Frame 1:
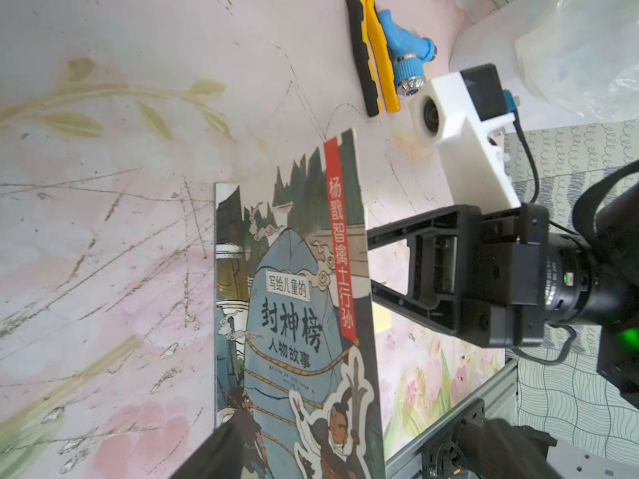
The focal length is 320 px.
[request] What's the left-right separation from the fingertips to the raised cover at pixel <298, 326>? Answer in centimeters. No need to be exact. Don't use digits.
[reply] Left by four centimetres
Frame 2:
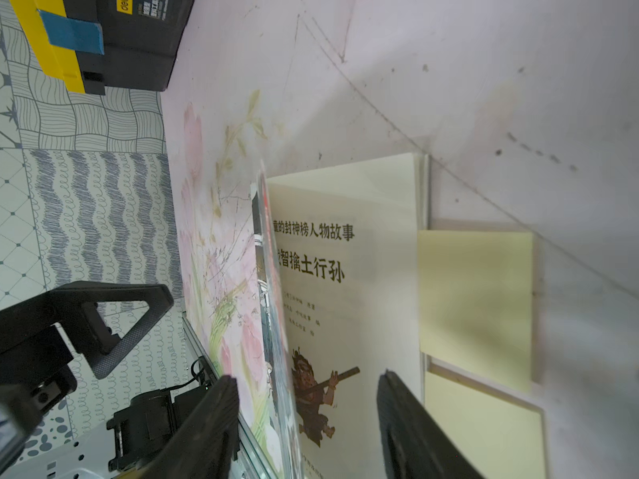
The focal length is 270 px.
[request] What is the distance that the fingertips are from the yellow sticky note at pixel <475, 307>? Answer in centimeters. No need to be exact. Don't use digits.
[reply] Seven centimetres
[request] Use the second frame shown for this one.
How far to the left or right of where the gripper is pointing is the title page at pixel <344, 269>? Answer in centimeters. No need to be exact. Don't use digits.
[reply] Right by two centimetres
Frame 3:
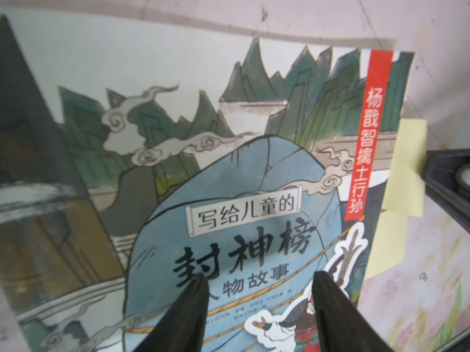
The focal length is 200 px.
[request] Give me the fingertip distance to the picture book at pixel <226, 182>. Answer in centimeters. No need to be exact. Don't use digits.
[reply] Five centimetres
